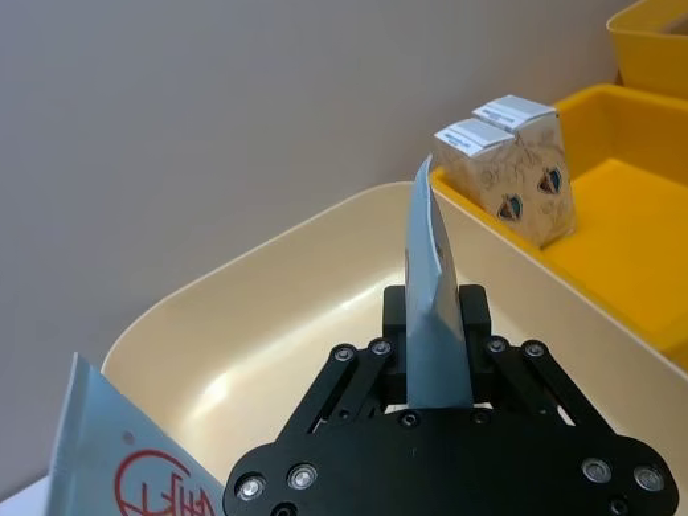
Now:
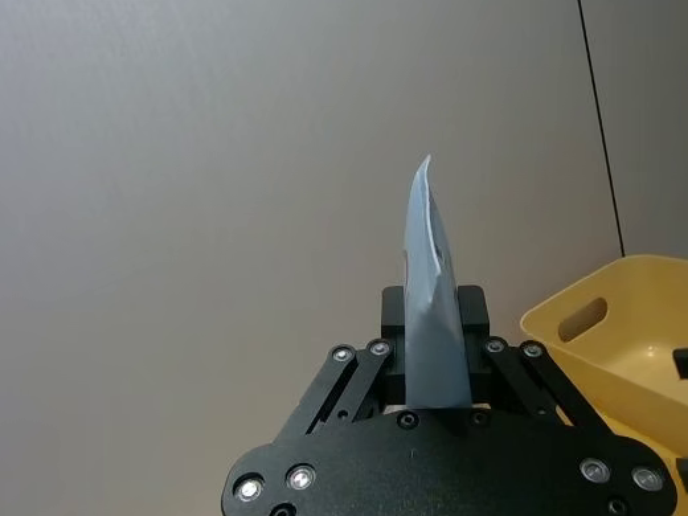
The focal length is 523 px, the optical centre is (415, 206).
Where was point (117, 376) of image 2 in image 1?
[116, 72]
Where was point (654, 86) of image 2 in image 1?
out of view
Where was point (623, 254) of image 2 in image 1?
out of view
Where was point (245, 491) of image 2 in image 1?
on the gripper
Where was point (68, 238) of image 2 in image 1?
out of view
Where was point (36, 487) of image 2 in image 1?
[61, 193]
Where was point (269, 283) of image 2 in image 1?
out of view
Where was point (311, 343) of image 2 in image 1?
[344, 42]
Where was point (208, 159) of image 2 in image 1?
out of view
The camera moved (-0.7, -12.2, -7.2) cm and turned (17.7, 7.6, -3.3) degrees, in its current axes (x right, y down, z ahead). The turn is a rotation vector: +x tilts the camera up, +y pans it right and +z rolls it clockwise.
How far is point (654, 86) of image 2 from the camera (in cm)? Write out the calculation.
Same point in image 1: out of view, so can't triangulate
Depth by eye ≈ 62.2 cm
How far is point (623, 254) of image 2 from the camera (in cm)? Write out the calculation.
Same point in image 1: out of view, so can't triangulate
Depth by eye ≈ 63.0 cm
